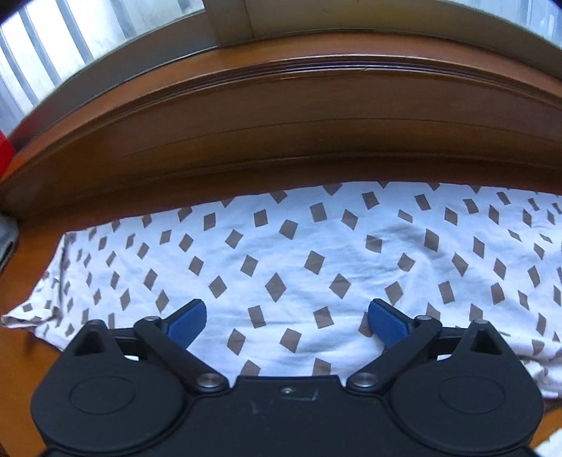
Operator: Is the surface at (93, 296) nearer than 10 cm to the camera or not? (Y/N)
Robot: N
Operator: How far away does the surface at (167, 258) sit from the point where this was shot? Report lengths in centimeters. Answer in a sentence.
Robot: The depth of the surface at (167, 258) is 19.2 cm.
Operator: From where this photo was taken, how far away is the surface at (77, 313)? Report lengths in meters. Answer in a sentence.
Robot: Measured from the camera, the surface at (77, 313) is 0.176 m away.
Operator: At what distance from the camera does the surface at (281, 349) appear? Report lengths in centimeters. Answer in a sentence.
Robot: Looking through the camera, the surface at (281, 349) is about 14.1 cm away.
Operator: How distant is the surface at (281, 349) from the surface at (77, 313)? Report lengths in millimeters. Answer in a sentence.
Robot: The distance from the surface at (77, 313) to the surface at (281, 349) is 192 mm.
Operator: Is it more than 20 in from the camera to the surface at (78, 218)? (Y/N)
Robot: N
